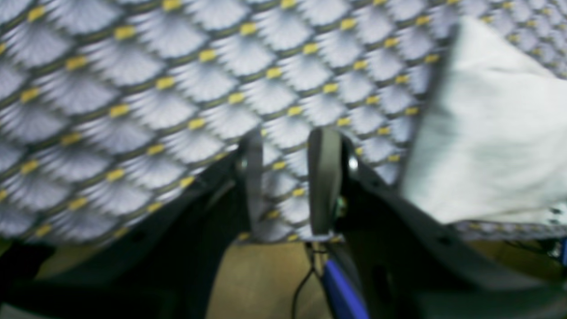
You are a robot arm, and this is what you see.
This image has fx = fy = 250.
In this photo, of the spot at pixel (432, 16) and the spot at pixel (149, 236), the one closer to the camera is the spot at pixel (149, 236).
The spot at pixel (137, 88) sits 13.0 cm from the camera.
Looking through the camera, the spot at pixel (131, 52) is about 12.4 cm away.
